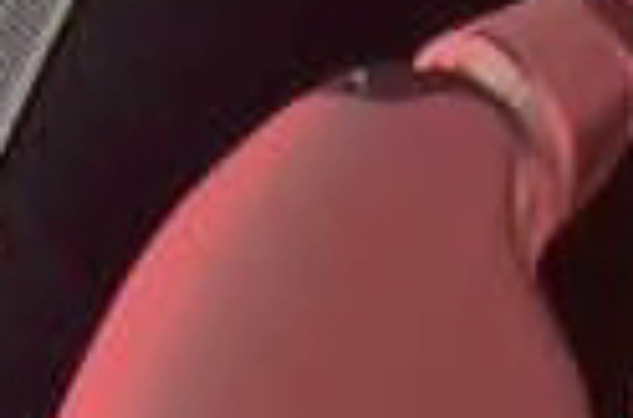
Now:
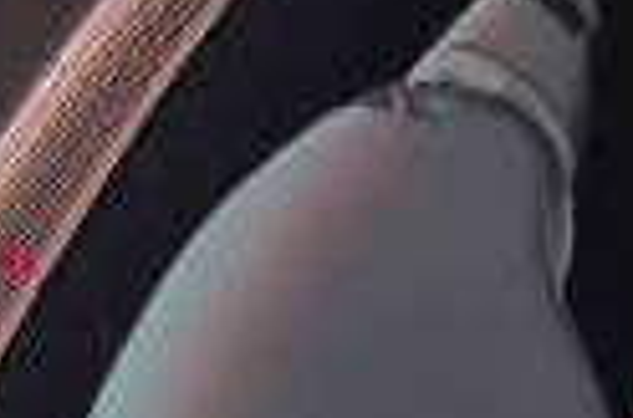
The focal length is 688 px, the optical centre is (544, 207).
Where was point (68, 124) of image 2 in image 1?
out of view
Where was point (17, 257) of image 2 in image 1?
out of view
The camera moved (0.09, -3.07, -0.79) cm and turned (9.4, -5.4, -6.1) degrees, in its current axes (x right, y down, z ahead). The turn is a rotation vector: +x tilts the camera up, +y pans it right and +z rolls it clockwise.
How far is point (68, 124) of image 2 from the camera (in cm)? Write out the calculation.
In image 1: out of view, so can't triangulate
Estimated depth: about 117.3 cm
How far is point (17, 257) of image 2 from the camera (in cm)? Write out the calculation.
In image 1: out of view, so can't triangulate
Estimated depth: about 108.9 cm
